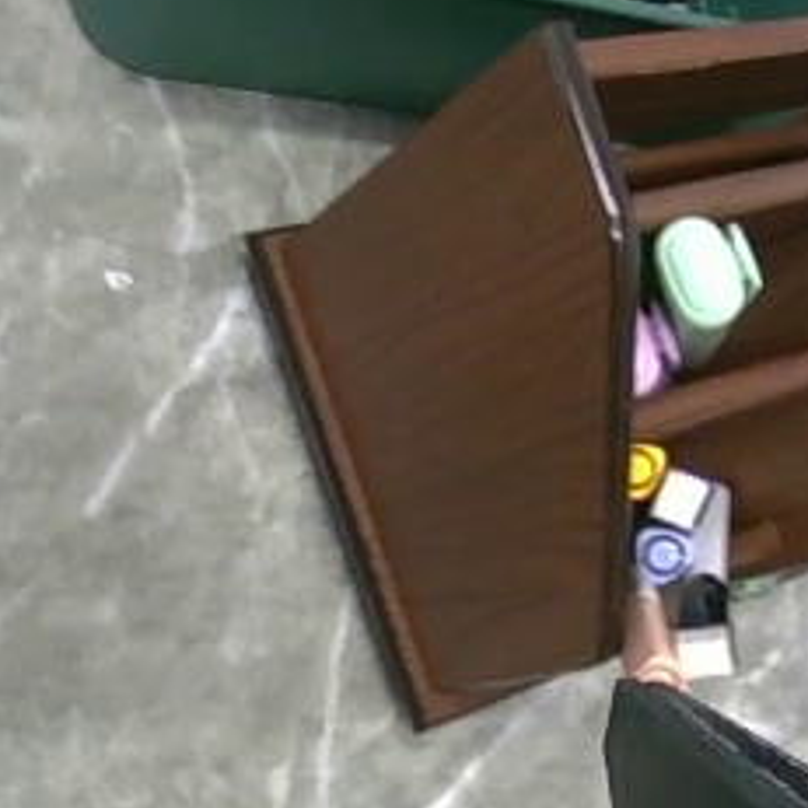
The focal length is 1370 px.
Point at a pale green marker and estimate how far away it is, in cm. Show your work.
Location: (704, 260)
Edges: (691, 219), (726, 333)
Size in pixels = √((726 - 691)² + (333 - 219)²) = 119 px
Real size ≈ 2.5 cm
Depth = focal length · real size / size in pixels = 1370 · 2.5 / 119 = 28.8 cm
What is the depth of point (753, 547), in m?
0.391
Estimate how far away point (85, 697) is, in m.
0.349
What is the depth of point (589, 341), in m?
0.286
